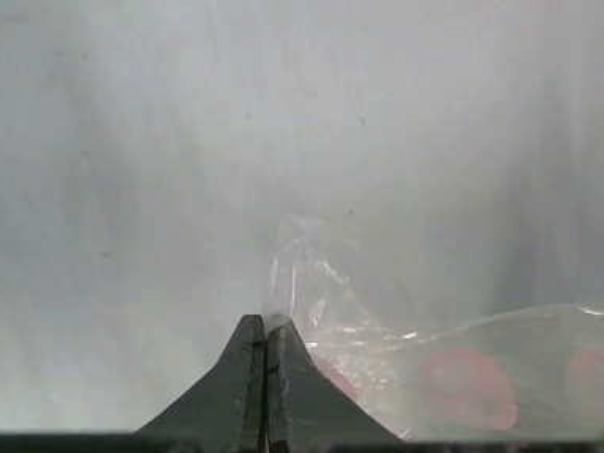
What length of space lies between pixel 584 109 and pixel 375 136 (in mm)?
117

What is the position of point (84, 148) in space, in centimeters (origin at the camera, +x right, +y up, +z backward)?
(-6.1, 2.2, -17.2)

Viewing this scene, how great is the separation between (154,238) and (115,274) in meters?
0.02

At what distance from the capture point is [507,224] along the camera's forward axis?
0.893 feet

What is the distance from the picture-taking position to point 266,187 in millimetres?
207

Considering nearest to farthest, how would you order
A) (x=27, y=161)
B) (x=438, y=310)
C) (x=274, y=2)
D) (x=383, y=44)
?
(x=27, y=161)
(x=274, y=2)
(x=383, y=44)
(x=438, y=310)

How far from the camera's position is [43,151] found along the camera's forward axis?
167mm

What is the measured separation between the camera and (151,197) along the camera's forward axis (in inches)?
7.30

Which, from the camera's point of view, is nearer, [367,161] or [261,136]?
[261,136]

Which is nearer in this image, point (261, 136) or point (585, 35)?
point (261, 136)

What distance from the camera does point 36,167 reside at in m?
0.17

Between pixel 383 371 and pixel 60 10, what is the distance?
17.2cm

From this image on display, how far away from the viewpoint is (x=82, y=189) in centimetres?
17.4

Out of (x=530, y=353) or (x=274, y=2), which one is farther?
(x=530, y=353)

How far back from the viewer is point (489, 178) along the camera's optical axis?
262 millimetres

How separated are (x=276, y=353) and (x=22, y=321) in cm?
9.3

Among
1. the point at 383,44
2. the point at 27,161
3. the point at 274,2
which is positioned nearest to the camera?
the point at 27,161

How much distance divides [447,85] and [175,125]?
4.34 inches

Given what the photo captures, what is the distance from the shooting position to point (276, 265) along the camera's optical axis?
8.40 inches

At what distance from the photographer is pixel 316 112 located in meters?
0.21

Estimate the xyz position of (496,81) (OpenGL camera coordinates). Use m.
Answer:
(0.077, 0.058, -0.253)

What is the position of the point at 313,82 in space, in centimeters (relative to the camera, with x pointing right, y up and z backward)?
(0.4, 4.8, -20.9)

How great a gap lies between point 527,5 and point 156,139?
6.42 inches
